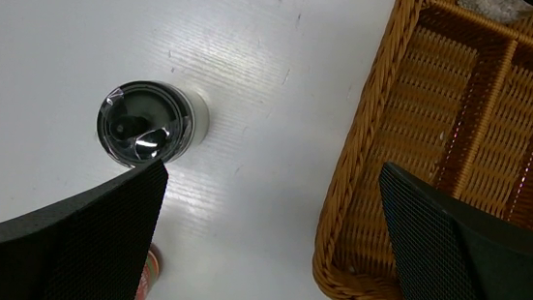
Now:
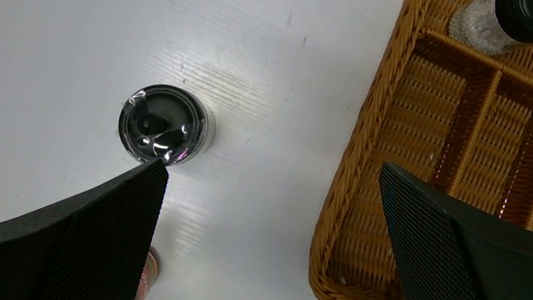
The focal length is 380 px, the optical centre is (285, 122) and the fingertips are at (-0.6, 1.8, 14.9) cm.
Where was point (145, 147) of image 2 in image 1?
[127, 149]
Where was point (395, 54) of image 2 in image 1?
[397, 28]
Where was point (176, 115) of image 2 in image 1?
[157, 113]
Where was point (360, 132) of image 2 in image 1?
[362, 114]
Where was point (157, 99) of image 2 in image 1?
[135, 97]
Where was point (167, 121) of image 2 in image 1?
[147, 121]
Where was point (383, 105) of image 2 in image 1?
[385, 85]
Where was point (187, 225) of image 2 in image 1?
[186, 219]
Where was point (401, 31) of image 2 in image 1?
[404, 1]
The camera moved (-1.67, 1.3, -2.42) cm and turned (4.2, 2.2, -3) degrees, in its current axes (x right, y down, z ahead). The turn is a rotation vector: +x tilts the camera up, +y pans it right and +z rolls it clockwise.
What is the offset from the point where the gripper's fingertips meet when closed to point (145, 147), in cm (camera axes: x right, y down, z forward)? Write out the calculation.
In image 1: (127, 149)
Lens distortion: small
Without the rotation = (127, 149) rotated by (-4.2, -2.2, 3) degrees = (106, 169)
Shift in x = 106 - 145 = -39 px
Pixels from centre = 106 - 285 = -179 px
Depth = (focal length * move right - pixels from centre * move ahead) / shift = (380 * (-1.67) - (-179) * (-2.42)) / (-39) = (-634.6 - 433.18) / (-39) = -1067.78 / (-39) = 27.4 cm
Right of the camera = (x - centre x) * depth / focal length = (145 - 285) * 27.4 / 380 = -10.1 cm
Down from the camera = (y - centre y) * depth / focal length = (147 - 122) * 27.4 / 380 = 1.8 cm
Offset = (right, down, depth) - fingertips = (-10.1, 1.8, 27.4) - (-0.6, 1.8, 14.9) = (-9.5, 0.0, 12.5) cm
Between the fingers? no
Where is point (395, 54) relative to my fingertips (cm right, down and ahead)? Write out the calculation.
In image 1: (397, 28)
Lens distortion: small
Without the rotation = (397, 28) rotated by (-4.2, -2.2, 3) degrees = (384, 63)
Shift in x = 384 - 395 = -11 px
Pixels from centre = 384 - 285 = 99 px
Depth = (focal length * move right - pixels from centre * move ahead) / shift = (380 * (-1.67) - 99 * (-2.42)) / (-11) = (-634.6 - (-239.58)) / (-11) = -395.02 / (-11) = 35.9 cm
Right of the camera = (x - centre x) * depth / focal length = (395 - 285) * 35.9 / 380 = 10.4 cm
Down from the camera = (y - centre y) * depth / focal length = (54 - 122) * 35.9 / 380 = -6.4 cm
Offset = (right, down, depth) - fingertips = (10.4, -6.4, 35.9) - (-0.6, 1.8, 14.9) = (11.0, -8.2, 21.0) cm
Between the fingers? no
